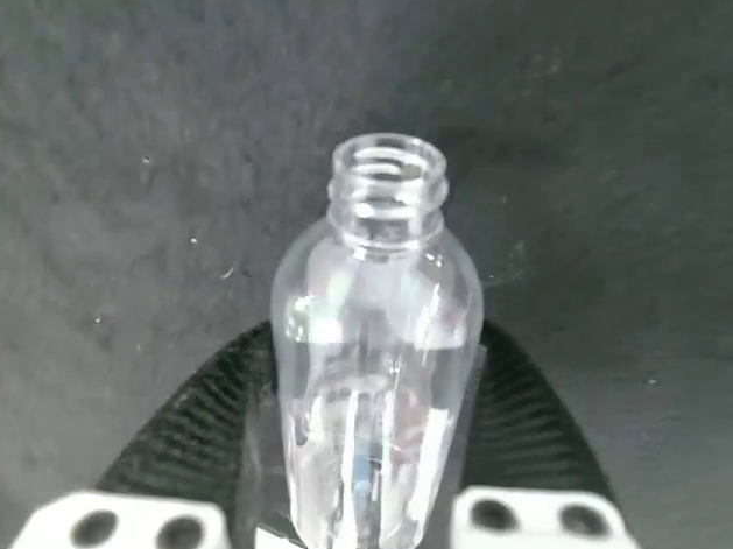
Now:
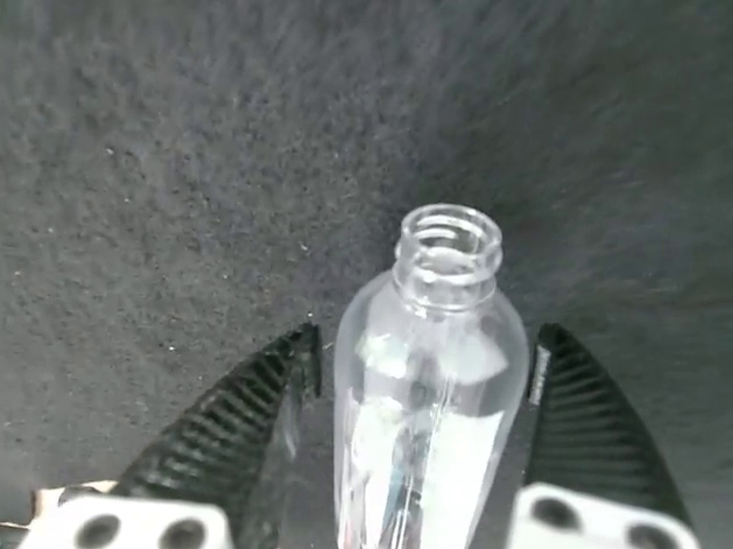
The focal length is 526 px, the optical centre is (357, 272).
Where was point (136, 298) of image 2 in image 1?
[41, 275]
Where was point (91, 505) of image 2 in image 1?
on the gripper
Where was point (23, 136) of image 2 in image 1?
out of view
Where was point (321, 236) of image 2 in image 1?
[153, 141]
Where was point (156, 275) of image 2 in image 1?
[42, 243]
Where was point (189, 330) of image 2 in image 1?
[102, 296]
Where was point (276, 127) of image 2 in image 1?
[46, 26]
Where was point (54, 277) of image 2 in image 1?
out of view
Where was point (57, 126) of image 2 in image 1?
out of view
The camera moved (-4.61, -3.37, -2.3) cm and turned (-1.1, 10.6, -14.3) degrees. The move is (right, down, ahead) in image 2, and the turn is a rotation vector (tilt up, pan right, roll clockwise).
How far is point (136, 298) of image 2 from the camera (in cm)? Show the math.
Match in image 1: (41, 275)
Lens distortion: small
With the camera's turn undone = (41, 275) rotated by (1.1, -10.6, 14.3) degrees = (-97, 162)
Shift in x = -97 - 136 = -233 px
Pixels from centre = -97 - 357 = -454 px
Depth = (focal length * move right - pixels from centre * move ahead) / shift = (526 * (-4.61) - (-454) * (-2.3)) / (-233) = (-2424.86 - 1044.2) / (-233) = -3469.06 / (-233) = 14.9 cm
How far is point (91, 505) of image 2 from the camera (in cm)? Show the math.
Match in image 1: it moves with the camera, so can't triangulate
Depth: about 7.8 cm
